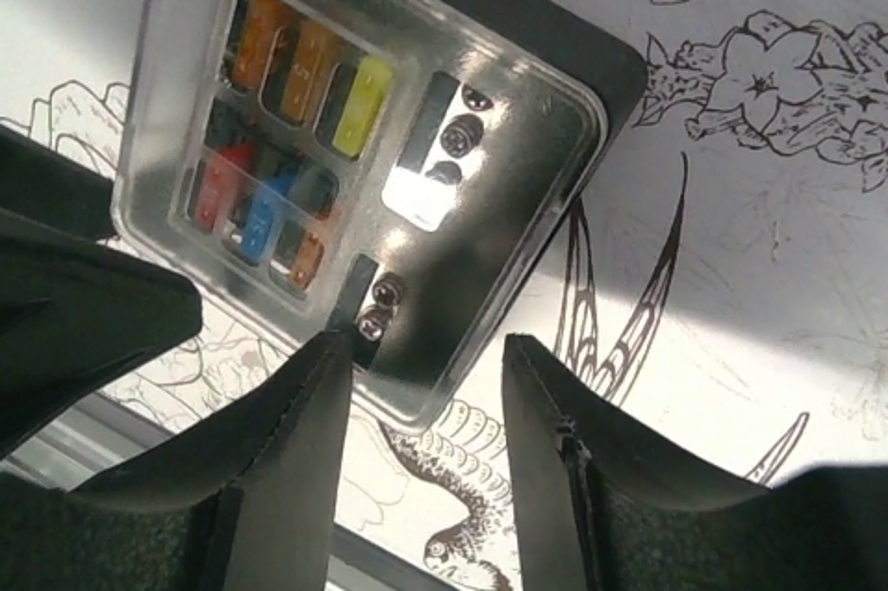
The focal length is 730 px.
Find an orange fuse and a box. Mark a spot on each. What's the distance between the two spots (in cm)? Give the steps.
Orange fuse: at (269, 17), depth: about 12.7 cm
Box: at (367, 123), depth: about 12.8 cm
Difference across the image: about 2.5 cm
Depth difference = 12.8 - 12.7 = 0.1 cm
Total distance = sqrt(difference across the image^2 + depth difference^2) = sqrt(2.5^2 + 0.1^2) = 2.5 cm
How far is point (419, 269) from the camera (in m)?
0.136
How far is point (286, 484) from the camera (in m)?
0.084
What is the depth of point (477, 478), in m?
0.206
